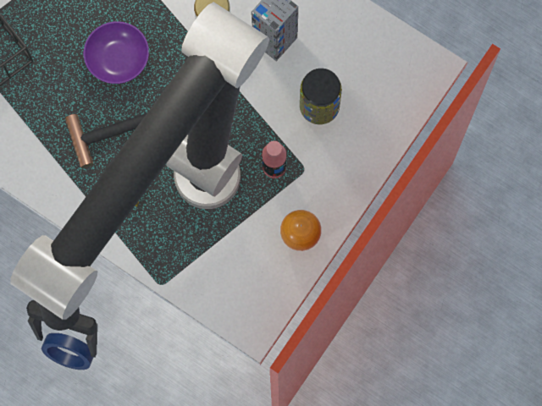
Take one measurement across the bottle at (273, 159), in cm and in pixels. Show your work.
Actual span ~ 4.5 cm
Edge pixels: (262, 159), (285, 159)
Span in the image = 285 - 262 = 23 px
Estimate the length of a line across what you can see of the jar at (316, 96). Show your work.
Actual span ~ 8.2 cm
Edge pixels: (300, 96), (340, 96)
Span in the image = 340 - 300 = 40 px
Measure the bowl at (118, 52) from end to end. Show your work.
Actual span ~ 13.3 cm
Edge pixels: (84, 52), (148, 52)
Span in the image = 148 - 84 = 64 px
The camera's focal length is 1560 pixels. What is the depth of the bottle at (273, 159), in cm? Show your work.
Depth = focal length * actual span / span in the image = 1560 * 4.5 / 23 = 305.2 cm
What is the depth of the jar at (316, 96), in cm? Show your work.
Depth = focal length * actual span / span in the image = 1560 * 8.2 / 40 = 319.8 cm
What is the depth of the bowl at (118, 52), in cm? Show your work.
Depth = focal length * actual span / span in the image = 1560 * 13.3 / 64 = 324.2 cm
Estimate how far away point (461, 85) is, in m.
4.016
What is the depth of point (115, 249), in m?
3.160
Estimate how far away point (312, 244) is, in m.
3.107
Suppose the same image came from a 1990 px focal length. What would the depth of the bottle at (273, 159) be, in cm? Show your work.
Depth = focal length * actual span / span in the image = 1990 * 4.5 / 23 = 389.3 cm
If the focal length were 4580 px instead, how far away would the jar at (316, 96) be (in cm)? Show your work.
Depth = focal length * actual span / span in the image = 4580 * 8.2 / 40 = 938.9 cm
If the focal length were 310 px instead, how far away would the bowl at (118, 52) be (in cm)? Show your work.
Depth = focal length * actual span / span in the image = 310 * 13.3 / 64 = 64.4 cm
